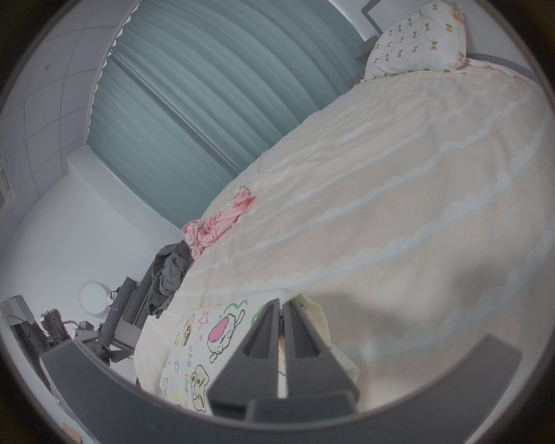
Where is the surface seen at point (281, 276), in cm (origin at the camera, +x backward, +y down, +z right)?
(-18.3, 6.9, 0.5)

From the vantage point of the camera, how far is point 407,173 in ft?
0.45

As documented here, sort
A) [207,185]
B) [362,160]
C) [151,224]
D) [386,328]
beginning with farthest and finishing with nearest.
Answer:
[151,224]
[207,185]
[362,160]
[386,328]

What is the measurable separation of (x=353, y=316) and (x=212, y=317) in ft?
0.44

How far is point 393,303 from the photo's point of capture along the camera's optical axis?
0.280 ft

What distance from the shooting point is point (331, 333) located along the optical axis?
0.10 metres

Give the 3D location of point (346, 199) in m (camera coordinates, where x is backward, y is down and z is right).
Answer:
(-0.188, -0.031, 0.093)

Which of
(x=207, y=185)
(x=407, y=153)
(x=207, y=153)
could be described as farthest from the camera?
(x=207, y=185)

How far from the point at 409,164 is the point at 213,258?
0.47 meters

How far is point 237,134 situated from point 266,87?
1.608 feet

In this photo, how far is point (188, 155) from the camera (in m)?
1.40

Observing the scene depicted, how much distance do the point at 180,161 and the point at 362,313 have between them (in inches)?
76.83

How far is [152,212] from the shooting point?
6.490 ft

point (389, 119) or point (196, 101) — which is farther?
point (196, 101)

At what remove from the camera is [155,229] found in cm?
196.5

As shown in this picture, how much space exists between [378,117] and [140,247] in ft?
9.05

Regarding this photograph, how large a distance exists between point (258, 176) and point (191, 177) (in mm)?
1377

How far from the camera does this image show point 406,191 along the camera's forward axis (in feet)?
0.42

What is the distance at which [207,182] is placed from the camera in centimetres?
163.2

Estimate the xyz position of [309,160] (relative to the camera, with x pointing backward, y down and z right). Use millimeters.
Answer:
(-354, -154, 80)

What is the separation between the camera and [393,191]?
14.1cm

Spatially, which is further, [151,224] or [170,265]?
[151,224]

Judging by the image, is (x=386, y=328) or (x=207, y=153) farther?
(x=207, y=153)
